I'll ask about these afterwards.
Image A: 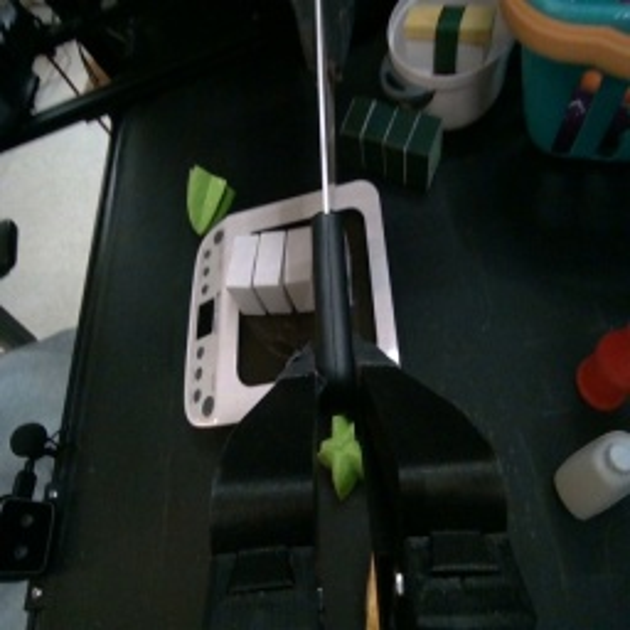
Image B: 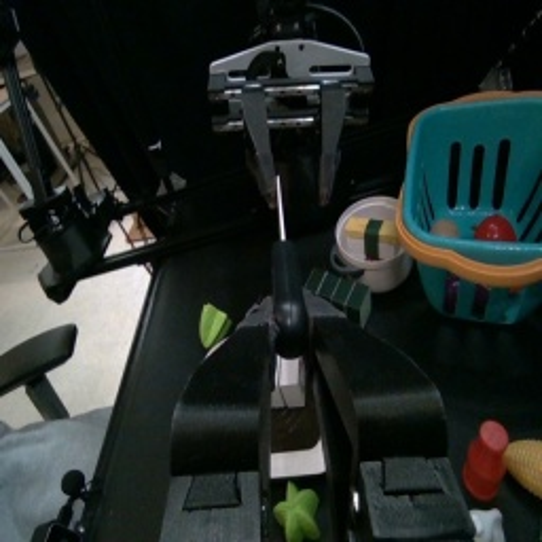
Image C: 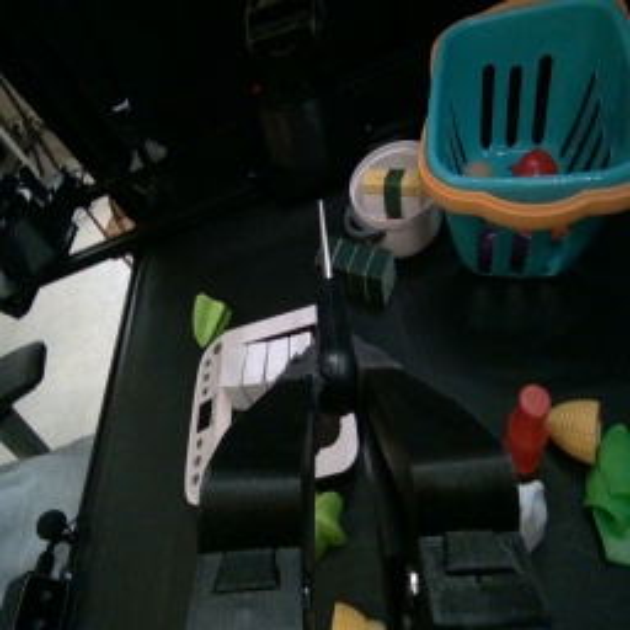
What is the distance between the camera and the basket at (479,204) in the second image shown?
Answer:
51.8cm, roughly.
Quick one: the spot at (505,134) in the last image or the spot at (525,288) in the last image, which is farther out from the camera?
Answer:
The spot at (505,134) in the last image, by depth.
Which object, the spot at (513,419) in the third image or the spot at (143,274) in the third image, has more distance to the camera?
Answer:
Farther: the spot at (143,274) in the third image
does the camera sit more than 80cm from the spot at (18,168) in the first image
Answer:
Yes.
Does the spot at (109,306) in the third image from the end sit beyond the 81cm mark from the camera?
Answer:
No.
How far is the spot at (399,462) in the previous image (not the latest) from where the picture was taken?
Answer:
The camera is 7.1cm from the spot at (399,462) in the previous image (not the latest).
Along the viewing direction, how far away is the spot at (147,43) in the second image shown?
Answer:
It's about 65.8cm away.
